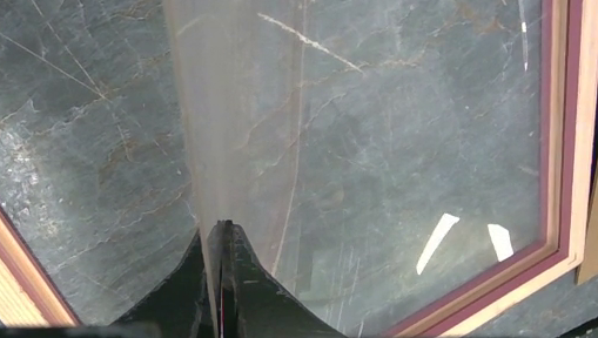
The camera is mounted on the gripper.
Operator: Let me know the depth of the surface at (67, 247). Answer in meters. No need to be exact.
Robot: 0.22 meters or so.
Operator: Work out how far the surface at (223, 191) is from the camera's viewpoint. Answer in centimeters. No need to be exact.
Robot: The camera is 25 centimeters from the surface at (223, 191).
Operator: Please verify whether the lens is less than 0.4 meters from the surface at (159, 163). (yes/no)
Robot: yes
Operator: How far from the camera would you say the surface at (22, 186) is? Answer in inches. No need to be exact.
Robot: About 8 inches.
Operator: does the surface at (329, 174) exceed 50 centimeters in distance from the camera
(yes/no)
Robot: no
